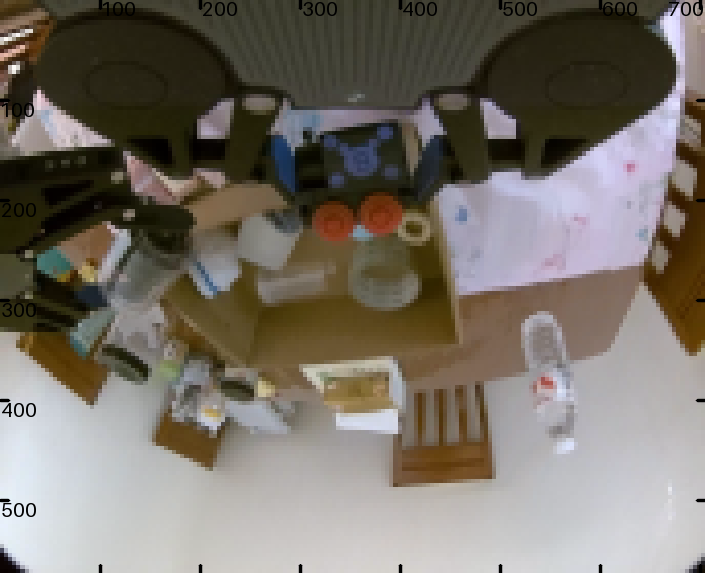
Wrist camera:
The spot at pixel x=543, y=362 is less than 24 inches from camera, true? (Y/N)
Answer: Y
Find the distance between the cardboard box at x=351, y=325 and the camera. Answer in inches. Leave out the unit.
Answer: 16.1
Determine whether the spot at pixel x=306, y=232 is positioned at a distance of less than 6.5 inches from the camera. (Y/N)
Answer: N
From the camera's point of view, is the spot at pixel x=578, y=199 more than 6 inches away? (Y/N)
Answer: Y
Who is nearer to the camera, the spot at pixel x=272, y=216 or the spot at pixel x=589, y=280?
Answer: spot at pixel x=272, y=216
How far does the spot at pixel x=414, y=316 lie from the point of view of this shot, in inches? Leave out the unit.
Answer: 15.1
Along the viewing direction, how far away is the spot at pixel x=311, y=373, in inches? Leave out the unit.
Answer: 23.2
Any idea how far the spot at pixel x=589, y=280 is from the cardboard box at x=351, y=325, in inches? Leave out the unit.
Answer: 14.1
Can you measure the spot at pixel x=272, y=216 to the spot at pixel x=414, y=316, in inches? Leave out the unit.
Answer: 8.0
